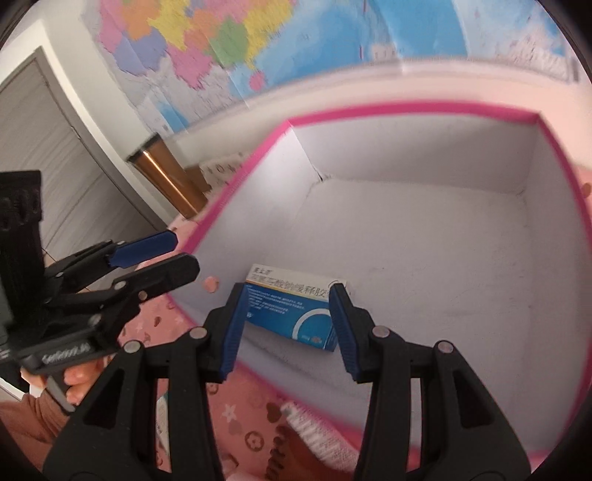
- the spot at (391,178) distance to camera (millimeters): 246
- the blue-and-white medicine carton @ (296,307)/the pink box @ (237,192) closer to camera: blue-and-white medicine carton
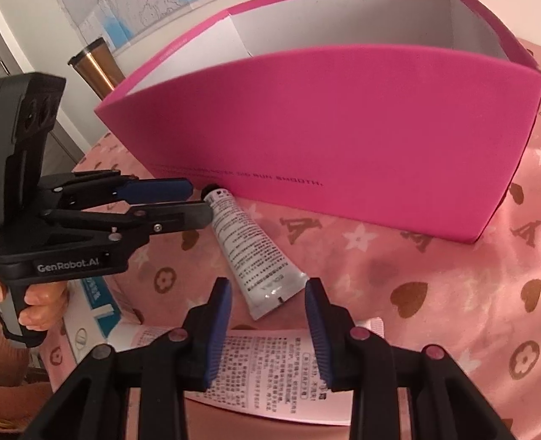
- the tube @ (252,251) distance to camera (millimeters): 147
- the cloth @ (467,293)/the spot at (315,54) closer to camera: spot at (315,54)
